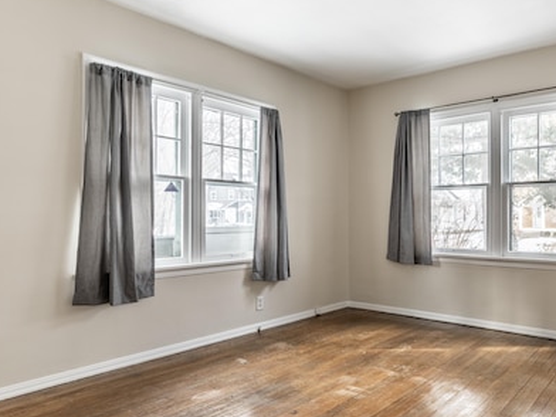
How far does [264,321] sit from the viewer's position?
477 cm

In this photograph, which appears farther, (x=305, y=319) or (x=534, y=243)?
(x=305, y=319)

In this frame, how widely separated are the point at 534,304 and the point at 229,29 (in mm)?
3875

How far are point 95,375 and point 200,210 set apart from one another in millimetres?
1558

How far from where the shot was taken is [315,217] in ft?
17.7

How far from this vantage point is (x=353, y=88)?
18.8ft

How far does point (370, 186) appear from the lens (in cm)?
553

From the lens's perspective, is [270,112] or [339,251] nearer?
[270,112]

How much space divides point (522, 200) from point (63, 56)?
418 centimetres

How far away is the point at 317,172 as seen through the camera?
5415mm

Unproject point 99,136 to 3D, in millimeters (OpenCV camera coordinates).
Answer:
(-1283, -527, 3551)

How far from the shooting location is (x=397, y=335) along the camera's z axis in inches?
169

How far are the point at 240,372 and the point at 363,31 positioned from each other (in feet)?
10.1

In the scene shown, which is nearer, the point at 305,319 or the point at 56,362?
the point at 56,362

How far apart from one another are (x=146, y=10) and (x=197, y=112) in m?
0.90

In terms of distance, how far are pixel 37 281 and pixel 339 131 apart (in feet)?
12.1

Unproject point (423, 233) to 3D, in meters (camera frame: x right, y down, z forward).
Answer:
(1.65, 0.28, 4.88)

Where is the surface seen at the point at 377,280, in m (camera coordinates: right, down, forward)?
(1.26, 0.89, 5.45)

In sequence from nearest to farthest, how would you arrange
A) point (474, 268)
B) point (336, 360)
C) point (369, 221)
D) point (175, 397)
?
point (175, 397) < point (336, 360) < point (474, 268) < point (369, 221)

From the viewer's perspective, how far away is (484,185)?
14.7ft

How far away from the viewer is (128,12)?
152 inches

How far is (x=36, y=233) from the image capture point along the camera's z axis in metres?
3.36

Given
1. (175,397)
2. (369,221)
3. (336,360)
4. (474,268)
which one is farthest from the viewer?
(369,221)
